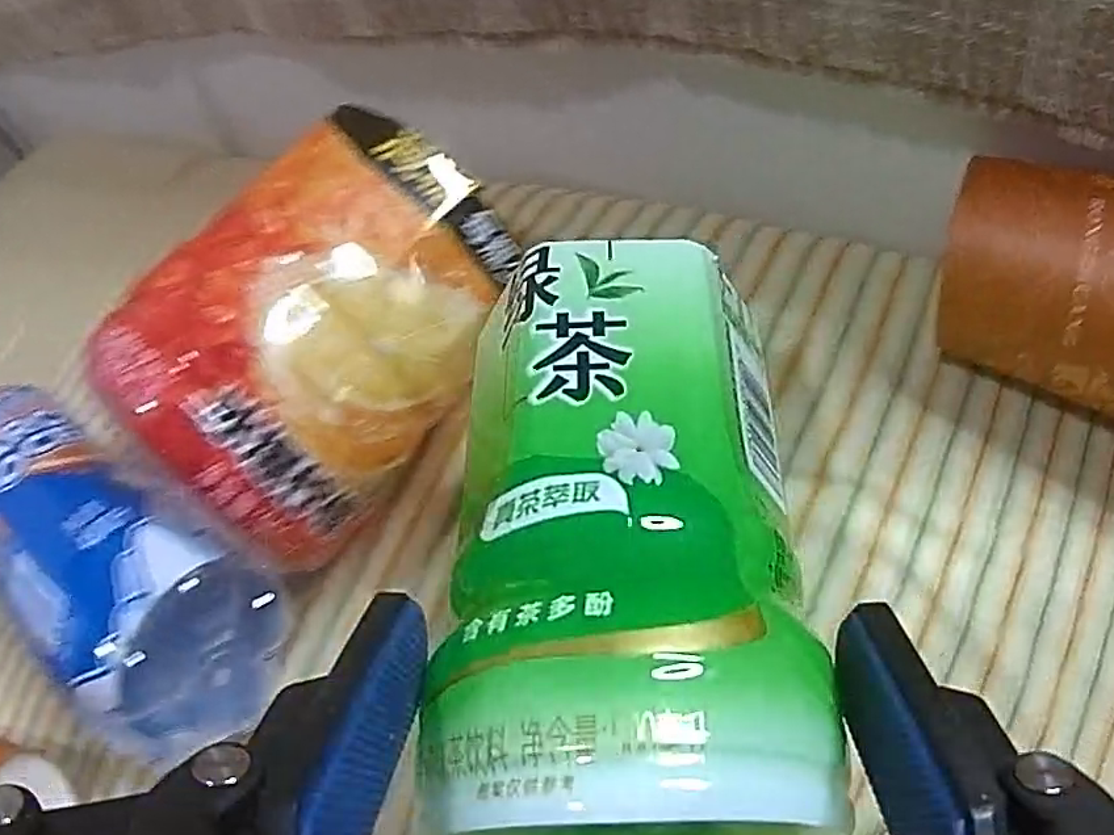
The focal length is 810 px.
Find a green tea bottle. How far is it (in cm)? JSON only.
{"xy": [627, 721], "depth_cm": 8.7}
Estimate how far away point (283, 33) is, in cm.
23.9
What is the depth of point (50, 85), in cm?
31.9
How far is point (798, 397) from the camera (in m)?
0.22
